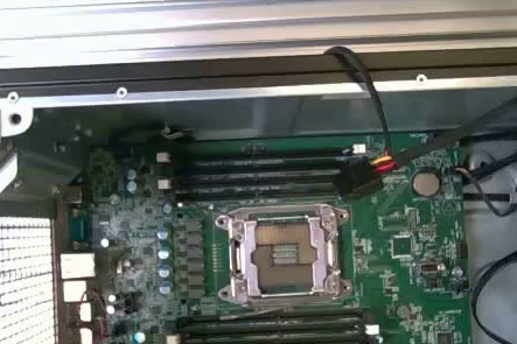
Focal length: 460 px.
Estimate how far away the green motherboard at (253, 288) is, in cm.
36.0
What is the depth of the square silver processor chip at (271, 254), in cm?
35.7
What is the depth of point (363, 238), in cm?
36.0
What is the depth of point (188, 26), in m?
0.38
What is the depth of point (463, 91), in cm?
21.9
